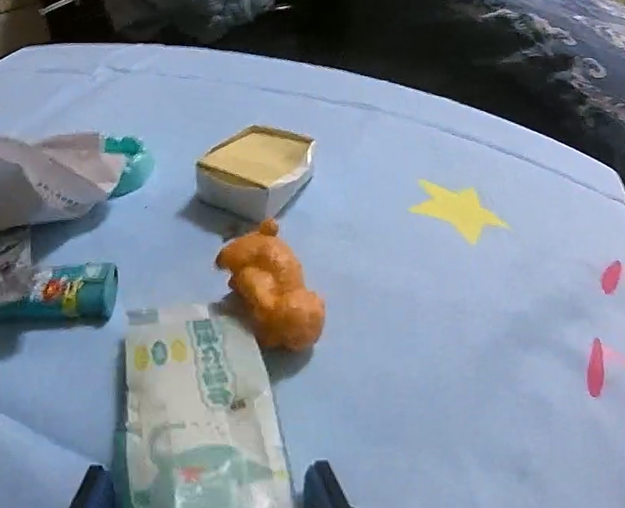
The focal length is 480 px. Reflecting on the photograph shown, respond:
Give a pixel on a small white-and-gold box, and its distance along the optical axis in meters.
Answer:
(256, 166), 0.205 meters

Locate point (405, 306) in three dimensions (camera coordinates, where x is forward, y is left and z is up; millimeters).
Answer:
(179, -35, -19)

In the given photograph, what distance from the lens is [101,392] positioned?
13.6 centimetres

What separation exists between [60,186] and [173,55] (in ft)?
0.79

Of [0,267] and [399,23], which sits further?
[399,23]

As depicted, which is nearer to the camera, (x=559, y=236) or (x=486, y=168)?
(x=559, y=236)

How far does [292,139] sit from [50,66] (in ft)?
0.93

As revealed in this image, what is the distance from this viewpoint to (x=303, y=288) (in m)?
0.15

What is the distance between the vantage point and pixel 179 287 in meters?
0.17

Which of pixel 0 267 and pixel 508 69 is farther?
pixel 508 69

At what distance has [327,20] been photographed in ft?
2.63

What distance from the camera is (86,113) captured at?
28.4cm

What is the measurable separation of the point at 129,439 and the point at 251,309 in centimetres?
5.7

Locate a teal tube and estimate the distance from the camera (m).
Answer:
(54, 295), 0.151 m

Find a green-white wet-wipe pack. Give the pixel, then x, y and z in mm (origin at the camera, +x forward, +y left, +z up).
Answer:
(206, 459), at (106, 25, -49)

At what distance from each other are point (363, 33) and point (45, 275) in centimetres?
71.6

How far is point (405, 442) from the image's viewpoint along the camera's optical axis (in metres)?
0.14

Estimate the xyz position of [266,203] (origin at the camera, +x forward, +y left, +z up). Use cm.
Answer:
(19.8, 1.8, 2.1)

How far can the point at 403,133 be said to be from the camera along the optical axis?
0.29 metres

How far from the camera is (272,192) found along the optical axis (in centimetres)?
19.7
